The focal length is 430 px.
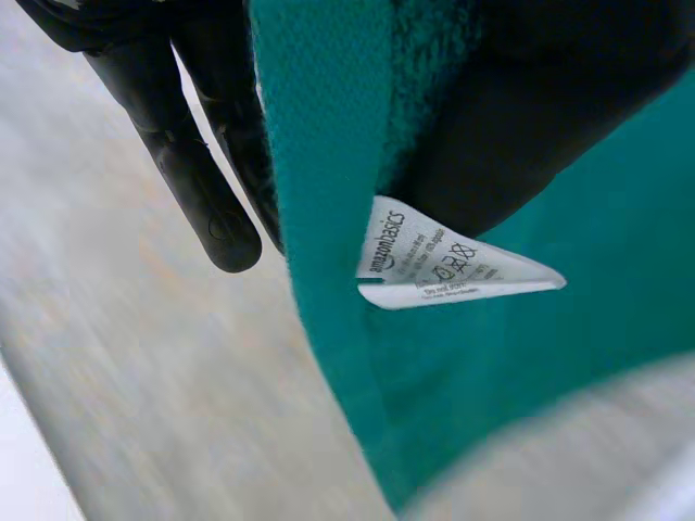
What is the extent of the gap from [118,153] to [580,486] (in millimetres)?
755

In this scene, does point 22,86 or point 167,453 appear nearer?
point 167,453

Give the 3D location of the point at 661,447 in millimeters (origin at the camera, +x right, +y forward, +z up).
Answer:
(381, 514, -224)

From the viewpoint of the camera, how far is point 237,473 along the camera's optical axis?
20.04 inches

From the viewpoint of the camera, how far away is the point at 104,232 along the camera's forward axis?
23.15 inches

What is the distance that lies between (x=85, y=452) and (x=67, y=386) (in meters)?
0.084

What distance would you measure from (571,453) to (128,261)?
2.033 ft

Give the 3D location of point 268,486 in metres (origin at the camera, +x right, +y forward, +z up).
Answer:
(-0.095, 0.505, -0.266)

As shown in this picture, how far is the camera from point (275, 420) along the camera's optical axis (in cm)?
52.4

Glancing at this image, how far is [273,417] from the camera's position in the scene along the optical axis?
0.525 metres

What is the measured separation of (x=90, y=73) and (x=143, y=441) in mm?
552

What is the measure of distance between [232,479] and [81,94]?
59.8 centimetres

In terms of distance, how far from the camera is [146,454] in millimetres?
515

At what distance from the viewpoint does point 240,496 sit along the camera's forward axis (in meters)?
0.503

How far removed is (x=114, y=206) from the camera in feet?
1.961

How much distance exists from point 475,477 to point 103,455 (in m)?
0.450

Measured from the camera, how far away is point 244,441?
0.518 m

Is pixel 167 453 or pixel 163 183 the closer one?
pixel 167 453

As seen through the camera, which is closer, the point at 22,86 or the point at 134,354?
the point at 134,354

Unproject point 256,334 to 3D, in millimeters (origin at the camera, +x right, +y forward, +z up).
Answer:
(-119, 551, -91)

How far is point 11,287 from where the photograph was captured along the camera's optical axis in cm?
56.8
